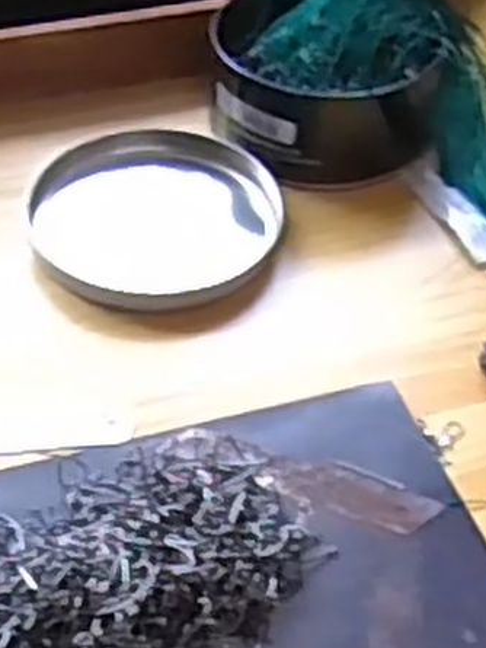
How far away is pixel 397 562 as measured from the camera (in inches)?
15.37

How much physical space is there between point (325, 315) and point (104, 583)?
0.169m

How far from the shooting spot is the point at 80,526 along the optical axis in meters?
0.374

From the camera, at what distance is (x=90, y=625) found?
34.5 cm

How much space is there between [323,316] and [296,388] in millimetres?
42

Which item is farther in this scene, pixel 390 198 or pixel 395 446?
pixel 390 198

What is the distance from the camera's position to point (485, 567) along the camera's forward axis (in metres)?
0.393

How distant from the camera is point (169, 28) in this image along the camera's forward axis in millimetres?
570

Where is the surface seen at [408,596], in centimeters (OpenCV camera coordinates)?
(5.5, 9.0, 38.1)

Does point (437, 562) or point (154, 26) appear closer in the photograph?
point (437, 562)

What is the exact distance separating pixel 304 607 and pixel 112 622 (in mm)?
69

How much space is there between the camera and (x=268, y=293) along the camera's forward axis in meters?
0.488

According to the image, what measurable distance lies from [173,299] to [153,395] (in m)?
0.060

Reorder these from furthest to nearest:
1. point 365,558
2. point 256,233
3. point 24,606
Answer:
point 256,233, point 365,558, point 24,606

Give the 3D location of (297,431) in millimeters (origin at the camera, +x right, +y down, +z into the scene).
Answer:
(20, 41, 432)

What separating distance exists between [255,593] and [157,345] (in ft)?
0.430

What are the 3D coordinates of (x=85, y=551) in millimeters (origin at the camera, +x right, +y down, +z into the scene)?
(-51, 73, 361)

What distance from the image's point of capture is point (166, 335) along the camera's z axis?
1.540 ft

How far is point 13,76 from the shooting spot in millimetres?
566

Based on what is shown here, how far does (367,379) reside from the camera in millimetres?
452

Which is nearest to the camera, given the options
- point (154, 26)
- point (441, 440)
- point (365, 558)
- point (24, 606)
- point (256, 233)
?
point (24, 606)

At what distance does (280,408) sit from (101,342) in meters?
0.081
